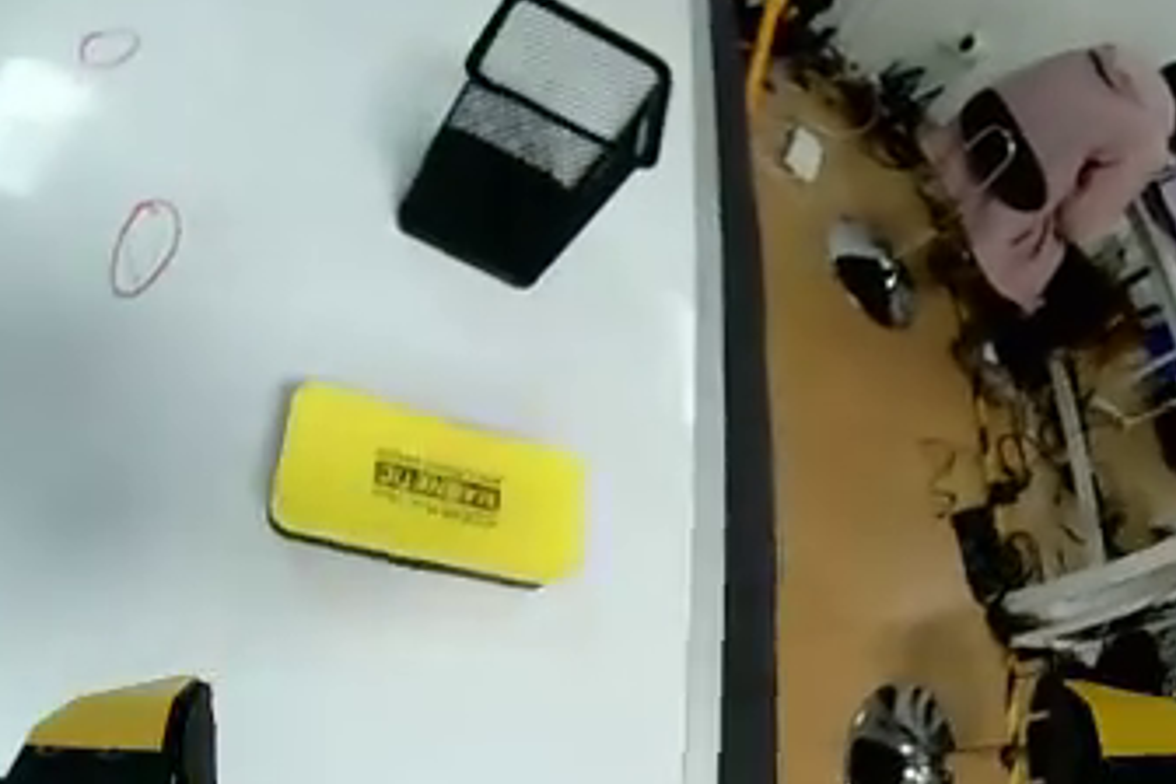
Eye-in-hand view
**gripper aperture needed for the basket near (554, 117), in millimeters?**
About 68 millimeters.

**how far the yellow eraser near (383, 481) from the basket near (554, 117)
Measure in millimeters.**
Close to 137 millimeters.

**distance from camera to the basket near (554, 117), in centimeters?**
Around 24.3 centimeters.

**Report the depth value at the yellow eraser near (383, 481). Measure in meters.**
The yellow eraser near (383, 481) sits about 0.234 meters away.

